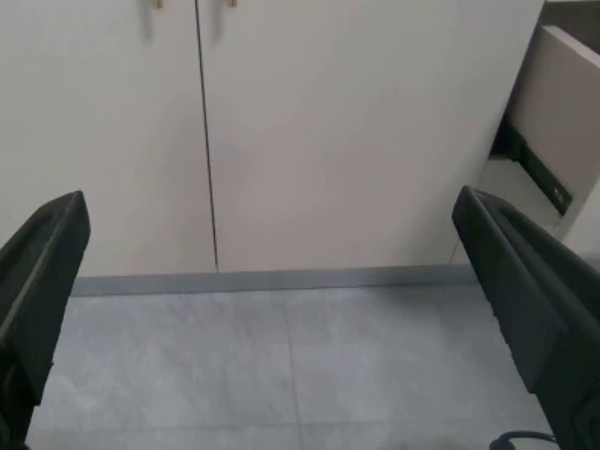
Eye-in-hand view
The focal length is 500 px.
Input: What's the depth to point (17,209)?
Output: About 707 mm.
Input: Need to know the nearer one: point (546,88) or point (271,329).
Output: Looks like point (546,88).
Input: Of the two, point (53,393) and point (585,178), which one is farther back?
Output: Point (53,393), I'd say.
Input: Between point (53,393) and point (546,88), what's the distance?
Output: Close to 857 mm.
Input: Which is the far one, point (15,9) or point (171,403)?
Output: Point (171,403) is the farther one.
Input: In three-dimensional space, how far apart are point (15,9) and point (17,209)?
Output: That's roughly 303 mm.
